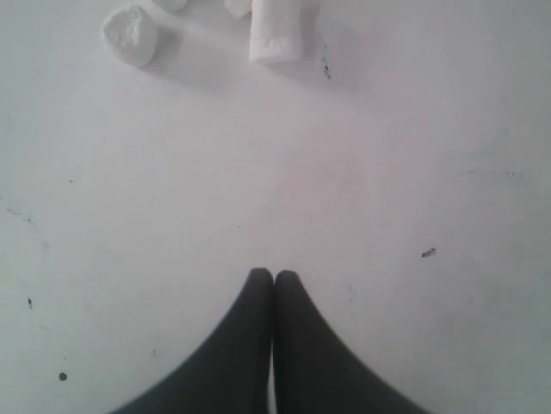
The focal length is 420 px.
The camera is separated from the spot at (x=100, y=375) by 8.7 inches.
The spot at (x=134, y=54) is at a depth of 7.9 inches.
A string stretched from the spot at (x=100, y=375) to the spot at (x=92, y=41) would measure 6.7 inches.
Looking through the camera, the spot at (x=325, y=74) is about 8.2 inches away.
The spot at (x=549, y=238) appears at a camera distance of 7.8 inches.
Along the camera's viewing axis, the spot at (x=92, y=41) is 8.6 inches out.
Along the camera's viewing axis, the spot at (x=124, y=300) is 8.6 inches out.
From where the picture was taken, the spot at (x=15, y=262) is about 8.8 inches away.
